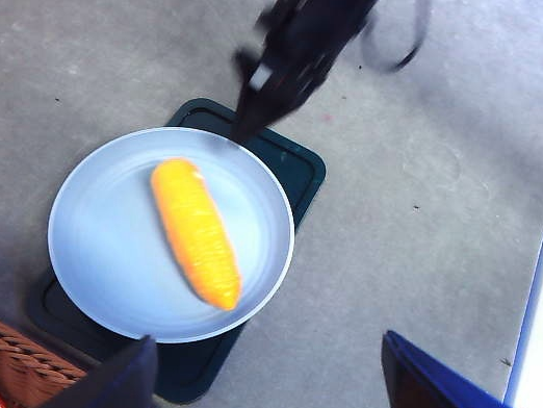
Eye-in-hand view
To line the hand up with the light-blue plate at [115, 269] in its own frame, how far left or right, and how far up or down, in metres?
left: 0.135 metres; down: 0.101 metres
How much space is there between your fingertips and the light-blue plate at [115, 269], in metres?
0.315 metres
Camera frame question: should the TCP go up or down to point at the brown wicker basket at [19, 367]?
down
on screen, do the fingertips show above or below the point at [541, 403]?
above
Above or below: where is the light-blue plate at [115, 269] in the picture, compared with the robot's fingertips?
above
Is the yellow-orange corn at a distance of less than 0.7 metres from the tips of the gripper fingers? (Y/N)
Y
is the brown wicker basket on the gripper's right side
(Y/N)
N
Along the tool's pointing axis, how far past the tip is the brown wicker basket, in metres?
0.160 metres
